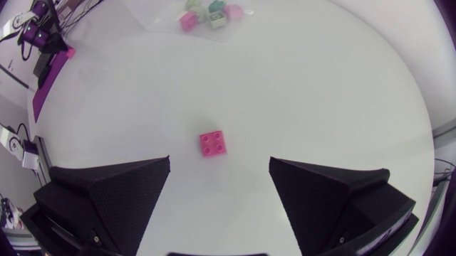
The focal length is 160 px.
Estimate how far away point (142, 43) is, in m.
0.32
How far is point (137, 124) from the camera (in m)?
0.25
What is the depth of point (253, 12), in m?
0.32
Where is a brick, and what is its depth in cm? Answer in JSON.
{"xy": [213, 143], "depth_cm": 21.5}
